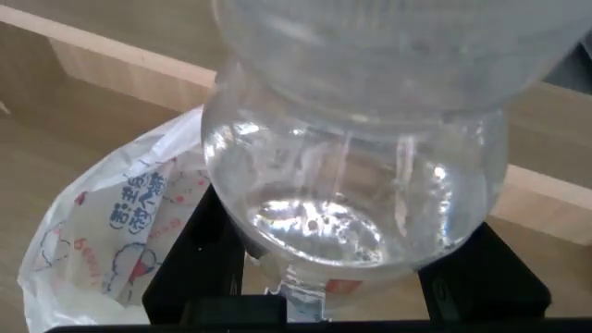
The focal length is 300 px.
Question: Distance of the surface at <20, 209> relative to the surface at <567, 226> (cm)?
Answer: approx 96.4 cm

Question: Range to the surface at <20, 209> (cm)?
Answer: I'd estimate 47.6 cm.

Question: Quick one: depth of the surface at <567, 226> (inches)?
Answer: The depth is 22.7 in.

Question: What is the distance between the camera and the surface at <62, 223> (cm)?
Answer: Looks like 38.4 cm.

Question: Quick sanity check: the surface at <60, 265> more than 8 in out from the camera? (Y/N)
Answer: Y

